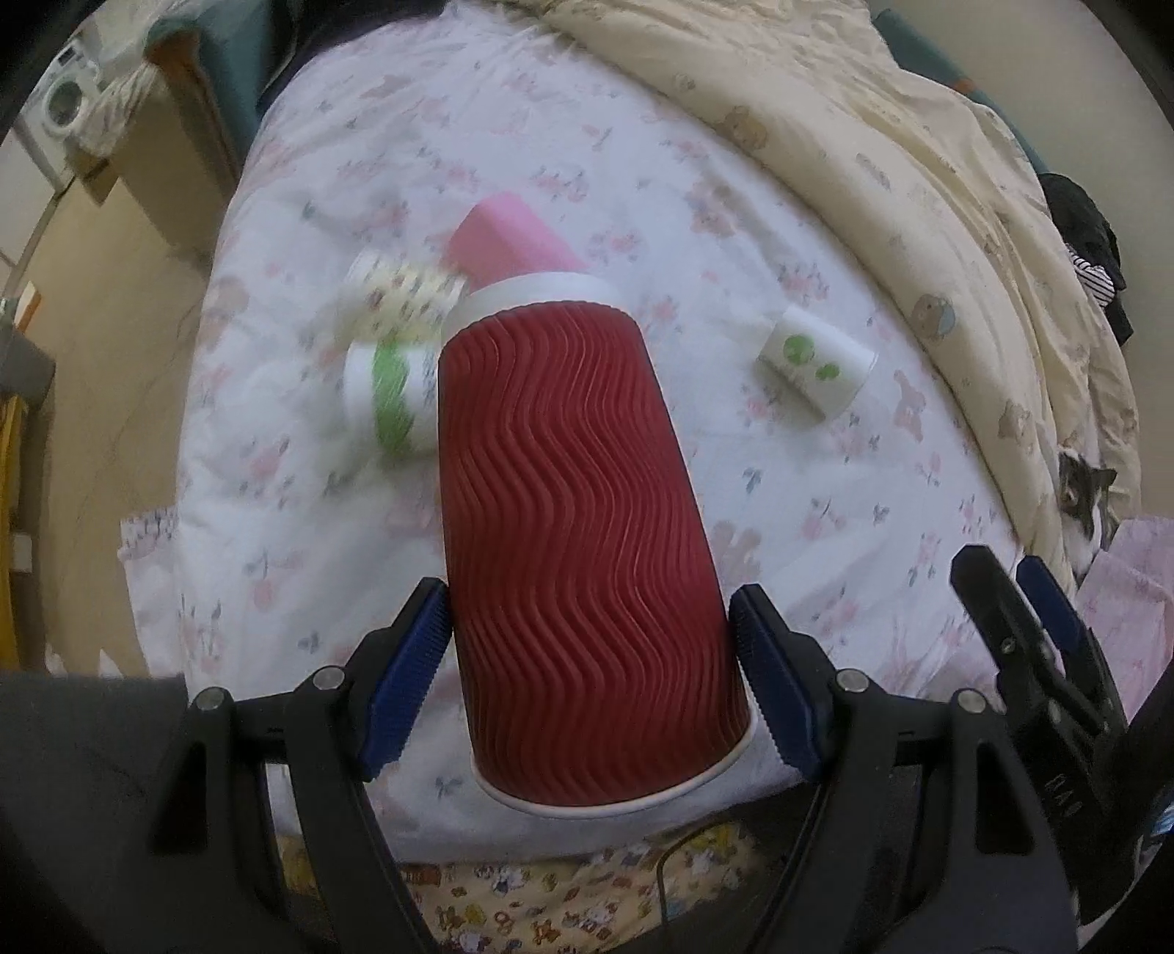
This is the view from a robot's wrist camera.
Moving the red ribbed paper cup at pixel <580, 529> toward the green-banded cup at pixel <389, 397>: is that a move to the left or to the right in this view? left
Say right or left: which way should the floral-print cup at pixel <400, 294> move to be centred horizontally in this photo? right
Is the green-banded cup at pixel <389, 397> at a larger or smaller distance from the camera than the red ribbed paper cup at pixel <580, 529>? Say farther or closer. farther
Does the red ribbed paper cup at pixel <580, 529> have to move farther from or closer to the camera to get to the floral-print cup at pixel <400, 294>? farther
In the robot's view, is the red ribbed paper cup at pixel <580, 529> narrower than 3.7 centimeters? no
Tell me whether the floral-print cup at pixel <400, 294> needs to go down or up in the image to reach the red ribbed paper cup at pixel <580, 529>. down
